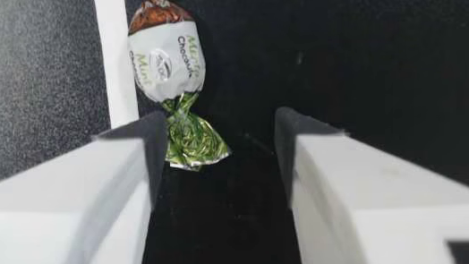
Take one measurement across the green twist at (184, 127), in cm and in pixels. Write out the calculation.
Real span ≈ 2.0 cm
Opposite edges: (170, 99), (202, 164)
Apparent span = √((202 - 170)² + (164 - 99)²) = 72 px
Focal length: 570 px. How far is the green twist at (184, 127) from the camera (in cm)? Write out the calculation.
Distance = focal length · real span / apparent span = 570 · 2.0 / 72 = 15.8 cm
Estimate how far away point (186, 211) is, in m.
0.17
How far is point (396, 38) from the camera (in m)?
0.17
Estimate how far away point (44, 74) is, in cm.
17.3
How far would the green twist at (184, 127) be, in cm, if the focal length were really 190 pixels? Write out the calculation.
Distance = focal length · real span / apparent span = 190 · 2.0 / 72 = 5.3 cm
